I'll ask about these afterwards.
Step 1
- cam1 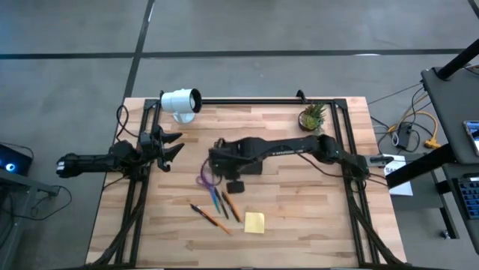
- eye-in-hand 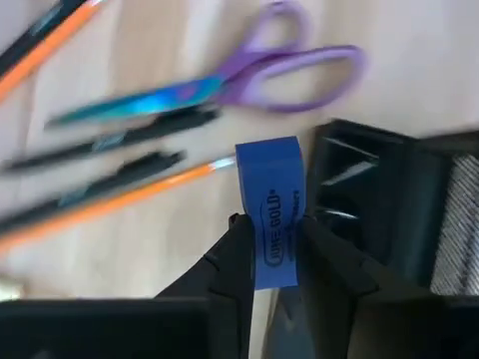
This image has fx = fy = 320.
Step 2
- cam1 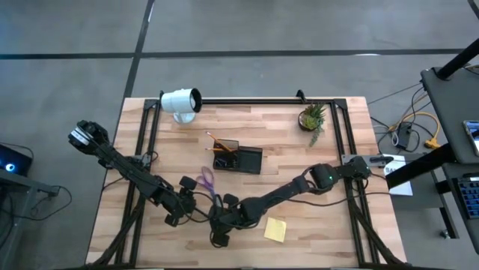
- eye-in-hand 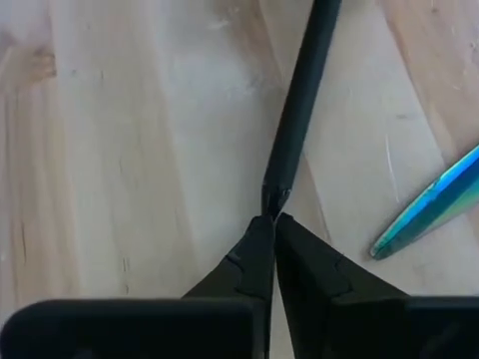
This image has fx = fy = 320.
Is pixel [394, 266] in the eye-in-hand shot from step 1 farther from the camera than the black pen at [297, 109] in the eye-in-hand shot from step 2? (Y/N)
Y.
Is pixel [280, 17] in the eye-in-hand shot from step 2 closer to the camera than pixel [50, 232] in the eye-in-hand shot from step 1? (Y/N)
Y.
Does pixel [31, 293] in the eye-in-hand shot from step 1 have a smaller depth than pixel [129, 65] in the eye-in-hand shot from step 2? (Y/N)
N.
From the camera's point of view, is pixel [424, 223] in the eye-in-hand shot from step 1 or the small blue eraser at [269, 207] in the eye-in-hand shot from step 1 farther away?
Pixel [424, 223] in the eye-in-hand shot from step 1.
